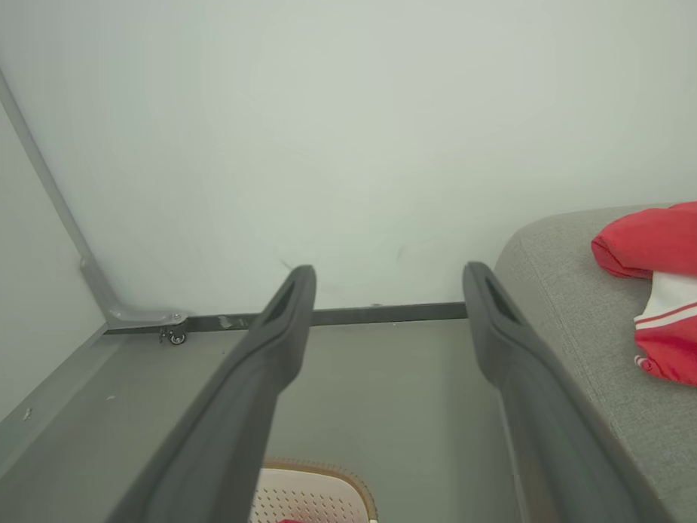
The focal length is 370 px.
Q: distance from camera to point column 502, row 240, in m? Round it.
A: 0.76
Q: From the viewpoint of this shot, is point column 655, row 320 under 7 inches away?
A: No.
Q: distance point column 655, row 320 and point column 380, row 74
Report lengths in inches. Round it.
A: 23
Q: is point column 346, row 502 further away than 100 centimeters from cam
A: No.
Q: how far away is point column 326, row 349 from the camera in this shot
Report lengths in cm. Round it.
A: 87
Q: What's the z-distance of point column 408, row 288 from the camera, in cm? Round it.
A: 86
